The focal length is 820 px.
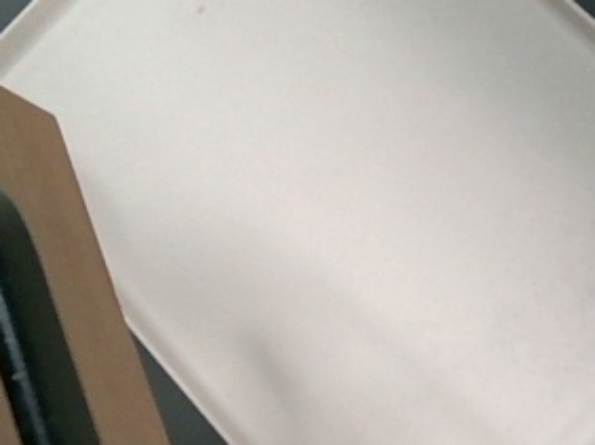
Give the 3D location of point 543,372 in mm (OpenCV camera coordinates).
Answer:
(116, 71, 371)

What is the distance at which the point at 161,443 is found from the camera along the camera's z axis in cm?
24.5

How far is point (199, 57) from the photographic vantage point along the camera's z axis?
45.2 cm

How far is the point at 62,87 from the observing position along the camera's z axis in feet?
1.548

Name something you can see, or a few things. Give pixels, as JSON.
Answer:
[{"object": "thin black wire handle", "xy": [43, 414]}]

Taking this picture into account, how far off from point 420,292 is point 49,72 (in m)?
0.241

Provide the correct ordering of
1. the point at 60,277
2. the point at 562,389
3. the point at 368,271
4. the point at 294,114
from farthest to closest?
1. the point at 294,114
2. the point at 368,271
3. the point at 562,389
4. the point at 60,277

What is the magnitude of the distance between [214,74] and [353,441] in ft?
0.674

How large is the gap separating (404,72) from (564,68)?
80 millimetres

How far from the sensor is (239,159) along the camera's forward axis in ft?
1.427

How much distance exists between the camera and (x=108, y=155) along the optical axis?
1.498 feet

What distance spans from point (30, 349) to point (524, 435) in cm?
28.6

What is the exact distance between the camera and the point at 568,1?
1.288 ft

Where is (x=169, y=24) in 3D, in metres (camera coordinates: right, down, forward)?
(-0.067, -0.106, 0.461)

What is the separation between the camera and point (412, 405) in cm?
38.6

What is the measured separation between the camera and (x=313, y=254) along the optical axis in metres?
0.414

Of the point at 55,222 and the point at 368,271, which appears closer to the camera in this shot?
the point at 55,222

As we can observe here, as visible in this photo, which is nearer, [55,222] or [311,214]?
[55,222]
